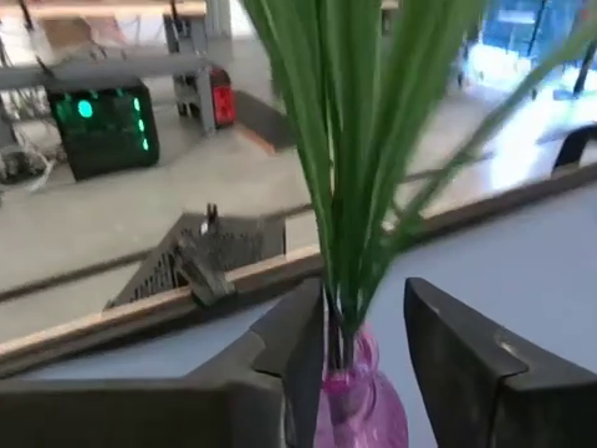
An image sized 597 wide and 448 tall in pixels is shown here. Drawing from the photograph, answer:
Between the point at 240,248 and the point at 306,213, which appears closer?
the point at 240,248

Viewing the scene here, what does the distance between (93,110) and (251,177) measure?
0.98 m

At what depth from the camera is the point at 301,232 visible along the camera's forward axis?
2010 mm

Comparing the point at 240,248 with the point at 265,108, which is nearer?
the point at 240,248

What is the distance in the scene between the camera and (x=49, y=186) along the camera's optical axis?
8.096 feet

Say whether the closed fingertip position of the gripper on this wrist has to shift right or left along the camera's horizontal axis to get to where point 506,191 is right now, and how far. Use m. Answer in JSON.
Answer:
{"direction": "right", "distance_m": 0.227}

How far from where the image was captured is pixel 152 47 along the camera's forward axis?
10.126ft

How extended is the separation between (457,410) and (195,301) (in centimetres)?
25.3

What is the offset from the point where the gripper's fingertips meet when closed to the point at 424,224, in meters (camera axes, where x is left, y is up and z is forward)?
(-0.110, 0.020, 0.292)

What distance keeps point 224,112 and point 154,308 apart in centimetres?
300.3

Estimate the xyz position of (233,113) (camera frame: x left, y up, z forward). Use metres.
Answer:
(0.501, 0.856, 3.188)

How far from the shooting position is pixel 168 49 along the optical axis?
120.00 inches

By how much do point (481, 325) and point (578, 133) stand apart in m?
0.66

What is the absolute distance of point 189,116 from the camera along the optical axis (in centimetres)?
337.3

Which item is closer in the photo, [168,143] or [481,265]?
[481,265]

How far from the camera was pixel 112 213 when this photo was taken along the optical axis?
2.20 m

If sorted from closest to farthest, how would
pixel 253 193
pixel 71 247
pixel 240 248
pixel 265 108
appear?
pixel 240 248 → pixel 71 247 → pixel 253 193 → pixel 265 108

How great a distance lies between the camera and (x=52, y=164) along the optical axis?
8.663ft

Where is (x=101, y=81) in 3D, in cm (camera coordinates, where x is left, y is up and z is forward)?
(113.1, 82.2, 240.4)

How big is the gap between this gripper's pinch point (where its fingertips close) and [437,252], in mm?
297

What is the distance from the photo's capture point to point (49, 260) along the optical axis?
1.86m

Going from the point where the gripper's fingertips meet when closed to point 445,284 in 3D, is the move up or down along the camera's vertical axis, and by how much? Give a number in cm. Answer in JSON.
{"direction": "down", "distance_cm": 3.2}

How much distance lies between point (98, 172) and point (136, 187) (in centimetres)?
32.2

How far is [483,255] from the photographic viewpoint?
0.37 metres

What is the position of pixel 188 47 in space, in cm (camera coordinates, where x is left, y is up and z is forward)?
(76.9, 124.0, 290.0)

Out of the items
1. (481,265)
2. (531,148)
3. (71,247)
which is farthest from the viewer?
(531,148)

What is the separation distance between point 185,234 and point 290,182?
5.277 ft
